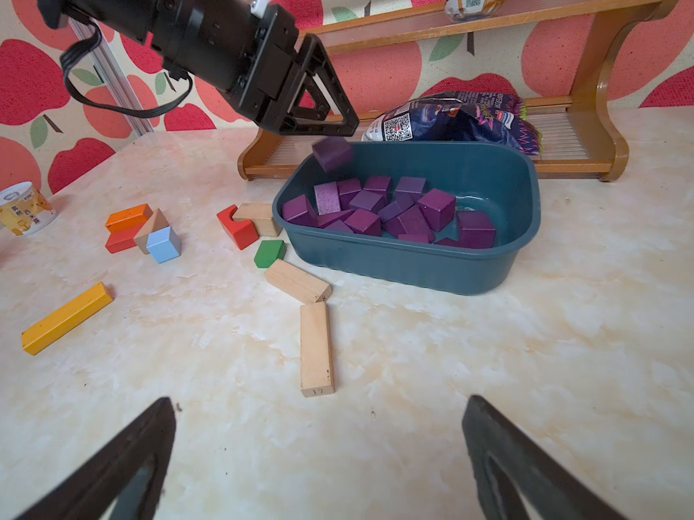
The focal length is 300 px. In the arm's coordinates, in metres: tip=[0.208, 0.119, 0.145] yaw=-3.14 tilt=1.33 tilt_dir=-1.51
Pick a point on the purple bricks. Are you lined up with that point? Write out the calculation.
Purple bricks: at (370, 204)
Where the gripper would land, going straight down: (363, 510)
Error right in the image: about 0.038 m
Error up in the image: about 0.249 m
Image right, in the arm's axes = (cos(yaw), sin(yaw)) = (cos(-3.14), sin(-3.14)) = (-1.000, -0.002)
Image up, in the arm's axes = (-sin(yaw), cos(yaw)) = (0.002, -1.000)
Move = error right * image right + error up * image up = 0.038 * (-1.000, -0.002) + 0.249 * (0.002, -1.000) = (-0.038, -0.249) m
New position = tip + move = (0.208, 0.119) + (-0.038, -0.249) = (0.170, -0.130) m
Length of the move = sqrt((-0.038)^2 + (-0.249)^2) = 0.252 m
Lined up (within 0.02 m)? 0.252 >= 0.02, so no
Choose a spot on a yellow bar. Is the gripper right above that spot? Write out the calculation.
Yellow bar: at (65, 317)
Where the gripper would land, going straight down: (363, 510)
Error right in the image: about -0.323 m
Error up in the image: about 0.166 m
Image right, in the arm's axes = (cos(yaw), sin(yaw)) = (cos(-3.14), sin(-3.14)) = (-1.000, -0.002)
Image up, in the arm's axes = (-sin(yaw), cos(yaw)) = (0.002, -1.000)
Move = error right * image right + error up * image up = -0.323 * (-1.000, -0.002) + 0.166 * (0.002, -1.000) = (0.323, -0.165) m
New position = tip + move = (0.208, 0.119) + (0.323, -0.165) = (0.531, -0.046) m
Length of the move = sqrt(0.323^2 + (-0.165)^2) = 0.363 m
Lined up (within 0.02 m)? 0.363 >= 0.02, so no
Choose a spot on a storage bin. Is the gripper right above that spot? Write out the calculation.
Storage bin: at (418, 264)
Where the gripper would land, going straight down: (363, 510)
Error right in the image: about 0.067 m
Error up in the image: about 0.147 m
Image right, in the arm's axes = (cos(yaw), sin(yaw)) = (cos(-3.14), sin(-3.14)) = (-1.000, -0.002)
Image up, in the arm's axes = (-sin(yaw), cos(yaw)) = (0.002, -1.000)
Move = error right * image right + error up * image up = 0.067 * (-1.000, -0.002) + 0.147 * (0.002, -1.000) = (-0.067, -0.147) m
New position = tip + move = (0.208, 0.119) + (-0.067, -0.147) = (0.141, -0.028) m
Length of the move = sqrt((-0.067)^2 + (-0.147)^2) = 0.162 m
Lined up (within 0.02 m)? 0.162 >= 0.02, so no
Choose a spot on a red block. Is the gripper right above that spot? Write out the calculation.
Red block: at (236, 226)
Where the gripper would land, going straight down: (363, 510)
Error right in the image: about -0.128 m
Error up in the image: about 0.257 m
Image right, in the arm's axes = (cos(yaw), sin(yaw)) = (cos(-3.14), sin(-3.14)) = (-1.000, -0.002)
Image up, in the arm's axes = (-sin(yaw), cos(yaw)) = (0.002, -1.000)
Move = error right * image right + error up * image up = -0.128 * (-1.000, -0.002) + 0.257 * (0.002, -1.000) = (0.129, -0.257) m
New position = tip + move = (0.208, 0.119) + (0.129, -0.257) = (0.337, -0.138) m
Length of the move = sqrt(0.129^2 + (-0.257)^2) = 0.288 m
Lined up (within 0.02 m)? 0.288 >= 0.02, so no
